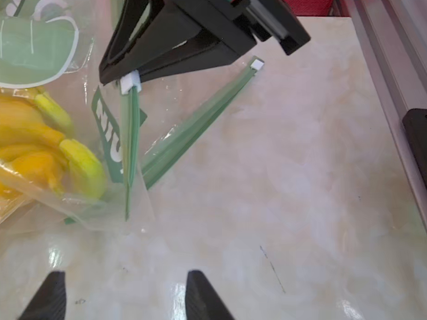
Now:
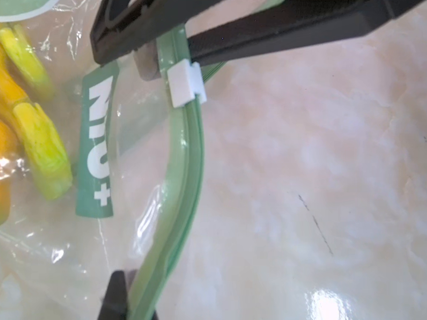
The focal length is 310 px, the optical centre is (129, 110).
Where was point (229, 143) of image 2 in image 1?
[206, 205]
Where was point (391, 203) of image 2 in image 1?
[332, 251]
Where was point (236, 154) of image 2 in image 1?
[212, 214]
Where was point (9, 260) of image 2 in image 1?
hidden
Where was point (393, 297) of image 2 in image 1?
out of view
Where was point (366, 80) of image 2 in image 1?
[314, 150]
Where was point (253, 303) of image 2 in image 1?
out of view
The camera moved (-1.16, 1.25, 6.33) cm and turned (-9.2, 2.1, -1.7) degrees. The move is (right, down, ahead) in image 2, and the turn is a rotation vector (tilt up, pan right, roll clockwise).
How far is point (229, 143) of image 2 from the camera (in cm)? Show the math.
In image 1: (206, 205)
Lens distortion: small, but non-square pixels can throw off triangulation
Depth: about 19.0 cm
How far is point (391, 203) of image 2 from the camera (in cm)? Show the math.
In image 1: (332, 251)
Lens distortion: small, but non-square pixels can throw off triangulation
Depth: about 16.5 cm
